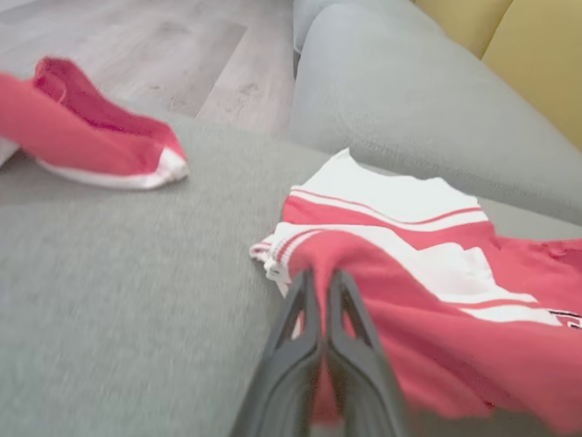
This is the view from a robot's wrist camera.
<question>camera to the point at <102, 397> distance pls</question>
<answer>16.6 centimetres</answer>
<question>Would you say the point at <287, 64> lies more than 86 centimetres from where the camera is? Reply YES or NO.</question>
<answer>YES</answer>
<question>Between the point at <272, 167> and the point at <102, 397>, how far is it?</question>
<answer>22.3 centimetres</answer>
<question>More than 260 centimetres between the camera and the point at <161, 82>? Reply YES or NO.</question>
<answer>NO</answer>
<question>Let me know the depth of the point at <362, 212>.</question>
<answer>29.4 centimetres</answer>
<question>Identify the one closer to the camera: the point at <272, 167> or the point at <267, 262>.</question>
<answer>the point at <267, 262></answer>
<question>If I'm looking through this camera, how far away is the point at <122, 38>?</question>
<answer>159.3 centimetres</answer>
